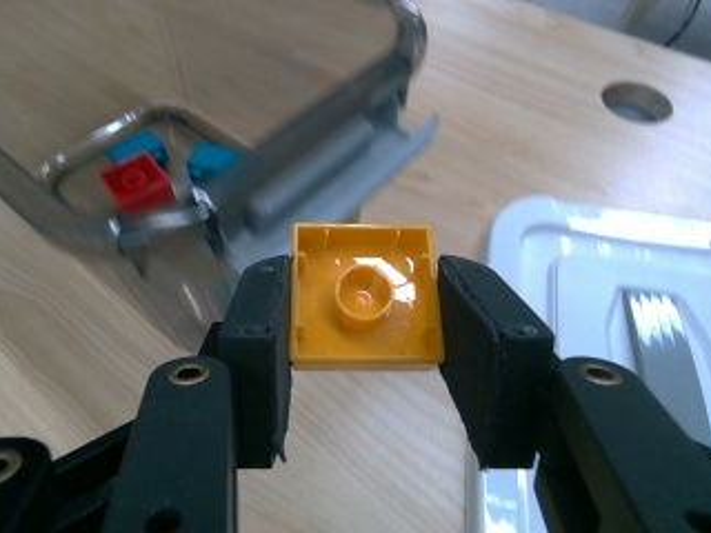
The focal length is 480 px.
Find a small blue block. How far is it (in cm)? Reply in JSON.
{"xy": [203, 154], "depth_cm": 30.2}
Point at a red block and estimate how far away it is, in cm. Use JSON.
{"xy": [134, 178], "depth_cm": 28.7}
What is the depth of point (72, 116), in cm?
32.4
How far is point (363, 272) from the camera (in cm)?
10.2
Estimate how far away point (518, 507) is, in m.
0.197
